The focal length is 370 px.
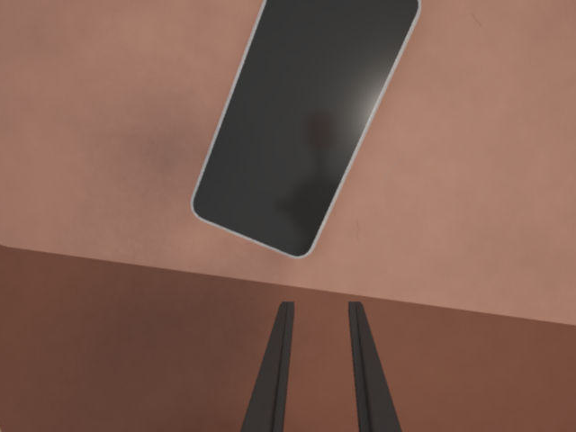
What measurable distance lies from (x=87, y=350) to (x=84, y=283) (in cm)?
4.6

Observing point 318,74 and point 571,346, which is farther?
point 571,346

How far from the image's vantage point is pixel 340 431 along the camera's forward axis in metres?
0.248

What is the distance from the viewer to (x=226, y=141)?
20.3 centimetres

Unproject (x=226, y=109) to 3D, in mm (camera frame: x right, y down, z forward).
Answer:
(-32, -57, 199)

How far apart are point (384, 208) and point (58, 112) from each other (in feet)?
0.626

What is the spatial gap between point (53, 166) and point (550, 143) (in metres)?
0.284

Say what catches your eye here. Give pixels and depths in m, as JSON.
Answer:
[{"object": "phone", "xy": [299, 116], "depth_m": 0.196}]

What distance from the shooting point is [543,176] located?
198 mm

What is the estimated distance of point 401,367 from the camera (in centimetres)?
23.4

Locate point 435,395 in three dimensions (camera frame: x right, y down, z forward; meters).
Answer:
(0.099, 0.120, 0.236)

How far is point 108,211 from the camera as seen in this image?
226 millimetres

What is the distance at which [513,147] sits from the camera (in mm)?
197

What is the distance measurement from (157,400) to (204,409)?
32 mm

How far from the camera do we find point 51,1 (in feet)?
0.667

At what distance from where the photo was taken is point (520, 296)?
0.706ft
